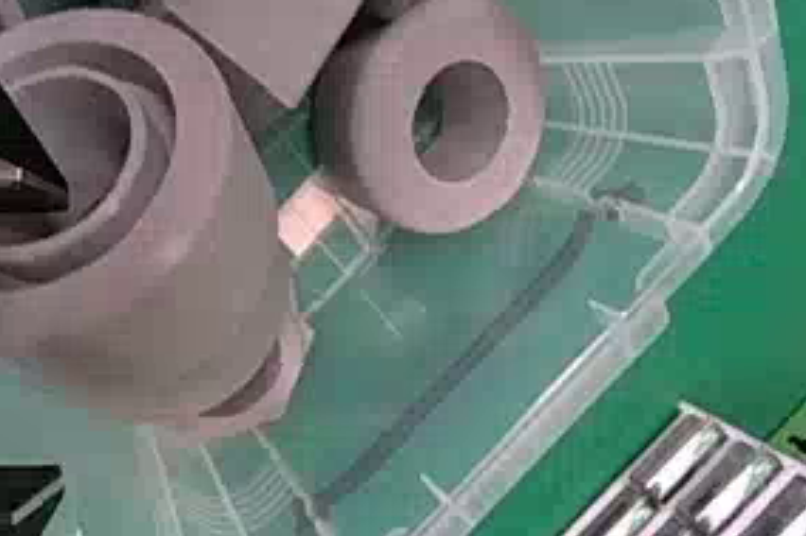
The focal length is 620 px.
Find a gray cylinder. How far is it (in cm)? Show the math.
Location: (131, 304)
Edge pixels: (17, 361), (218, 73)
Span in the image = sqrt((218 - 17)^2 + (361 - 73)^2) = 351 px
Actual span ≈ 9.4 cm
Depth = focal length * actual span / span in the image = 620 * 9.4 / 351 = 16.6 cm
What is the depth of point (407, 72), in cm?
24.0
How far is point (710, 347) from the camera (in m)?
0.50
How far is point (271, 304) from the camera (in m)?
0.22
